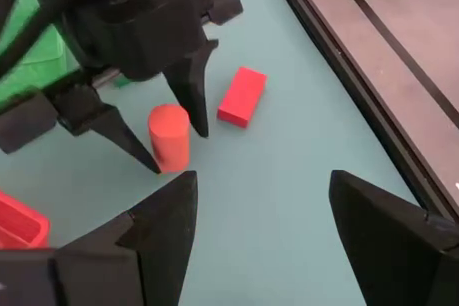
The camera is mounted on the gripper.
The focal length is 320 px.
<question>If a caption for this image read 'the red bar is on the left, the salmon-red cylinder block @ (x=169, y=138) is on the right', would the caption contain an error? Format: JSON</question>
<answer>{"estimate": "yes"}</answer>
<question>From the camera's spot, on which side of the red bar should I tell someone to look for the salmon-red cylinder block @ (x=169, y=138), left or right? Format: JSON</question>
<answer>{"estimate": "left"}</answer>
